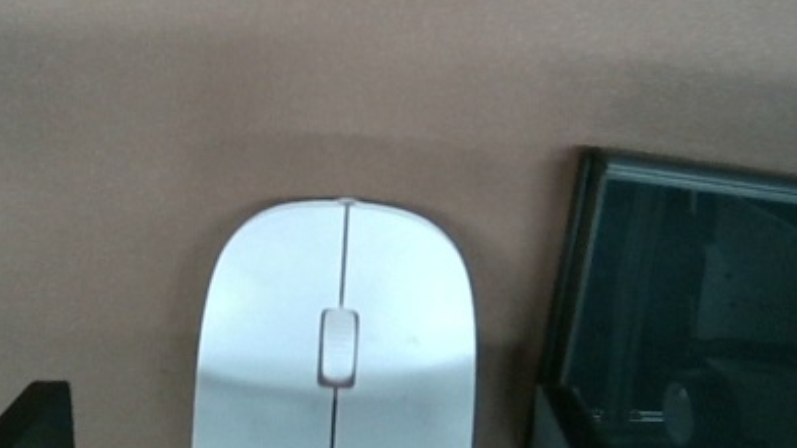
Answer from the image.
Prompt: A point further along the ray from the white mouse at (x=338, y=394) past the black phone at (x=755, y=330) lies on which side of the black phone at (x=755, y=330), left or right?
Response: right

Prompt: If the black phone at (x=755, y=330) drifted to the right in the image, would it gain clearance from the white mouse at (x=338, y=394)?
Response: yes

